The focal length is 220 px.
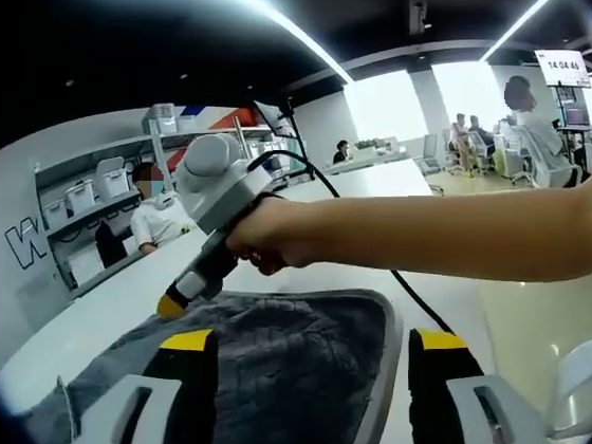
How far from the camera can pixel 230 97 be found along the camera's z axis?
3.666m

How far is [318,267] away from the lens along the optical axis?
0.285m

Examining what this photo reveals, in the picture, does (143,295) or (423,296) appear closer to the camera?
(423,296)

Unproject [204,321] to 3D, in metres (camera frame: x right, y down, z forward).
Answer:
(-0.105, 0.111, 0.222)

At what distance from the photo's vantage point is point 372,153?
2.981 meters

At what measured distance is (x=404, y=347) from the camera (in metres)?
0.123

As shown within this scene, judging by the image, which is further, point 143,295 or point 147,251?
point 147,251

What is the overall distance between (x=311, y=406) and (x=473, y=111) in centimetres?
576.5

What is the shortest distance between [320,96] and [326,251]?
5.672 metres

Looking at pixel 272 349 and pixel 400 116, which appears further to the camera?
pixel 400 116

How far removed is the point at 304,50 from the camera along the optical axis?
3012 millimetres

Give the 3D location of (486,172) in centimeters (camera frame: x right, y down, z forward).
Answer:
(370.8, -104.6, 317.0)

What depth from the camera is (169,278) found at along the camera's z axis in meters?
0.438

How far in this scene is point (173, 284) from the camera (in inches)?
7.53

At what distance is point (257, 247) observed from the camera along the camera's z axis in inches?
7.24

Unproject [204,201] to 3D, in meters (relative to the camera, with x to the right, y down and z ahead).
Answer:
(-0.077, -0.018, 0.178)

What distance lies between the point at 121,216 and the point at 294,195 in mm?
2319

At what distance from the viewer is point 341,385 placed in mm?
104

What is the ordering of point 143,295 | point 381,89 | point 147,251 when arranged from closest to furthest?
point 143,295
point 147,251
point 381,89

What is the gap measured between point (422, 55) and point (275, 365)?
5.827 metres

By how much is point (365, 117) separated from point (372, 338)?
540.3 cm

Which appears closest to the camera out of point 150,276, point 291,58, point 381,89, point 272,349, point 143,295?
point 272,349

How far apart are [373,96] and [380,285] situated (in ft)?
17.921
